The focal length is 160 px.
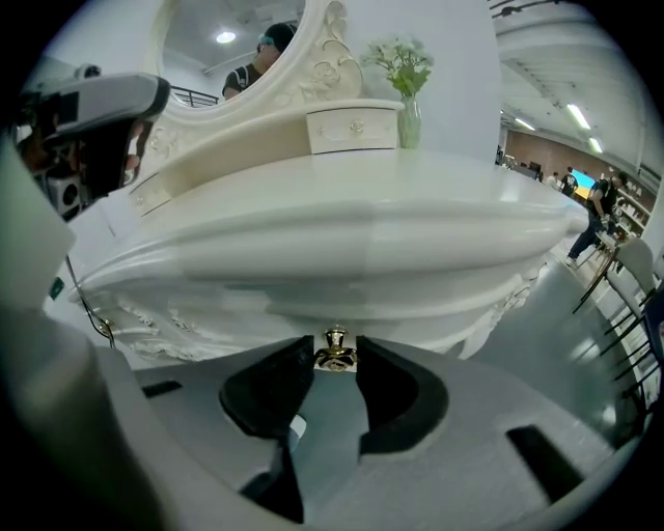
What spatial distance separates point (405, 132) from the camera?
0.951 ft

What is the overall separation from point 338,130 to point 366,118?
0.180 feet

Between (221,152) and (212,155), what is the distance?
0.023 meters

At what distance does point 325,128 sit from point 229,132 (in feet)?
0.610

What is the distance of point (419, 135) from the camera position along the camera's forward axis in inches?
11.61

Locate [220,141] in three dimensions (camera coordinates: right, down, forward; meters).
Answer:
(-0.229, -0.242, 0.226)

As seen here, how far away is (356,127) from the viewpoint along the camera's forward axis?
228mm

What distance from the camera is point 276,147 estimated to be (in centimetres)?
28.0

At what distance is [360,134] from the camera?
238 mm

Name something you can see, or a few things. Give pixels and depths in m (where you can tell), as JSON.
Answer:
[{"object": "small gold drawer knob", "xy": [335, 341]}, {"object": "small drawer box", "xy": [354, 127], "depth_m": 0.229}]

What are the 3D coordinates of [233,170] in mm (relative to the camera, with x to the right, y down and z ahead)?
(-244, -222, 312)

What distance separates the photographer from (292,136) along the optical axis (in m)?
0.260

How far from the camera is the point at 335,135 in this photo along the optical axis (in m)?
0.241

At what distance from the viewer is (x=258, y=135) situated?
0.241 metres
